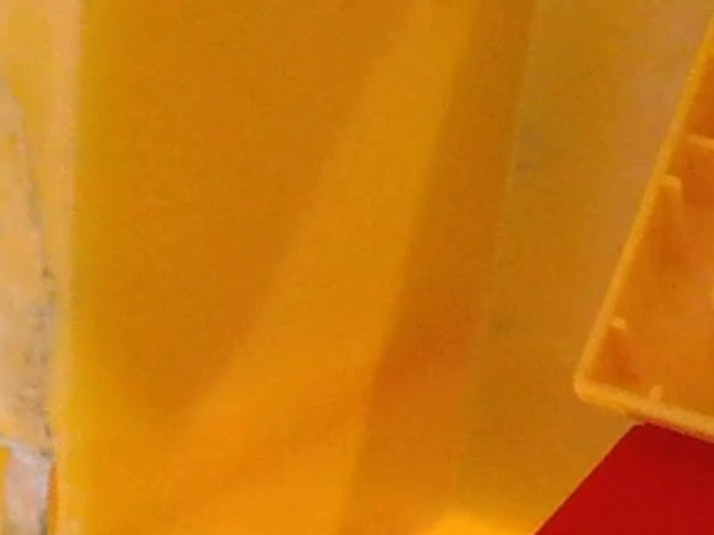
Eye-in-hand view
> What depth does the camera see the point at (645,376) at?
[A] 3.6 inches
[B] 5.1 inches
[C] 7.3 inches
[A]
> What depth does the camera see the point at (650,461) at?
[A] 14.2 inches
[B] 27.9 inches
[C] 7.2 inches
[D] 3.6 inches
[D]
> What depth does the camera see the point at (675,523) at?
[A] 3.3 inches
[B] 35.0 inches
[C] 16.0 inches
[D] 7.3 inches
[A]
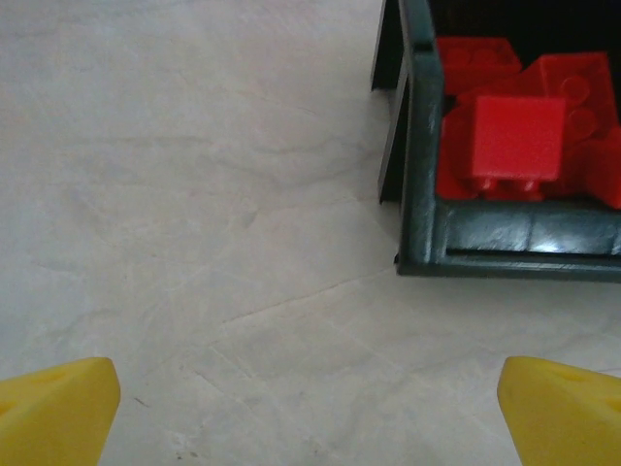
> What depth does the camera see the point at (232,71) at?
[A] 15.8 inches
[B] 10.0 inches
[B]
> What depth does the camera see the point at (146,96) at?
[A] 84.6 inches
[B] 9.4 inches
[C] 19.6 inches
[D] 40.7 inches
[B]
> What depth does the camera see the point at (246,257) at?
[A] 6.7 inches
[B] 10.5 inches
[A]
